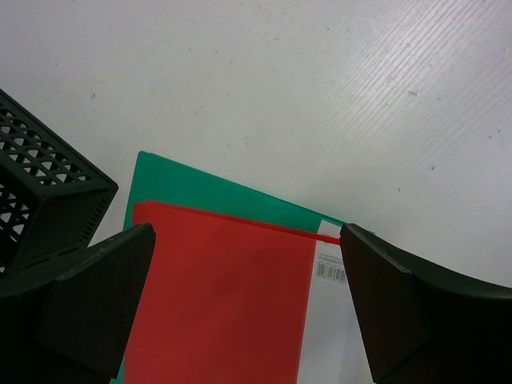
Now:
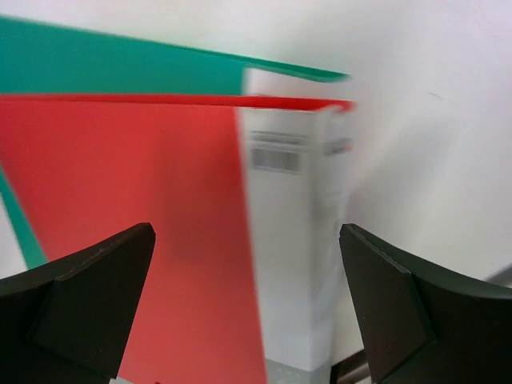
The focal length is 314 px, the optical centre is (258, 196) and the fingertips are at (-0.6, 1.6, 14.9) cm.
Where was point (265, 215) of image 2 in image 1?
[317, 306]
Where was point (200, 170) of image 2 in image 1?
[280, 270]
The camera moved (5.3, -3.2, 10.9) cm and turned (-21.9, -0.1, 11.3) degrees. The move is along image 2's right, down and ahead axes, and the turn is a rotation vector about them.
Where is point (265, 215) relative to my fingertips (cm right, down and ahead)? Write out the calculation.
Match in image 1: (317, 306)
Lens distortion: small
Without the rotation = (317, 306) rotated by (21.9, 0.1, -11.3) degrees = (323, 170)
Parallax in x = 323 - 265 = 58 px
Pixels from centre = 323 - 258 = 65 px
Depth = (focal length × move right - pixels from centre × move ahead) / parallax = (314 × 5.3 - 65 × 10.9) / 58 = (1664.2 - 708.5) / 58 = 955.7 / 58 = 16.5 cm
Right of the camera = (x - centre x) × depth / focal length = (265 - 258) × 16.5 / 314 = 0.4 cm
Down from the camera = (y - centre y) × depth / focal length = (215 - 196) × 16.5 / 314 = 1.0 cm
From the fingertips = (right, down, depth) - fingertips = (0.4, 1.0, 16.5) - (-0.6, 1.6, 14.9) = (1.0, -0.6, 1.6) cm
Between the fingers? maybe
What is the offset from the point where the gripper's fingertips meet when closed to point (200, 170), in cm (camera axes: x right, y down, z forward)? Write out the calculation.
Match in image 1: (280, 270)
Lens distortion: small
Without the rotation = (280, 270) rotated by (21.9, 0.1, -11.3) degrees = (282, 143)
Parallax in x = 282 - 200 = 82 px
Pixels from centre = 282 - 258 = 24 px
Depth = (focal length × move right - pixels from centre × move ahead) / parallax = (314 × 5.3 - 24 × 10.9) / 82 = (1664.2 - 261.6) / 82 = 1402.6 / 82 = 17.1 cm
Right of the camera = (x - centre x) × depth / focal length = (200 - 258) × 17.1 / 314 = -3.2 cm
Down from the camera = (y - centre y) × depth / focal length = (170 - 196) × 17.1 / 314 = -1.4 cm
From the fingertips = (right, down, depth) - fingertips = (-3.2, -1.4, 17.1) - (-0.6, 1.6, 14.9) = (-2.6, -3.0, 2.2) cm
Between the fingers? no
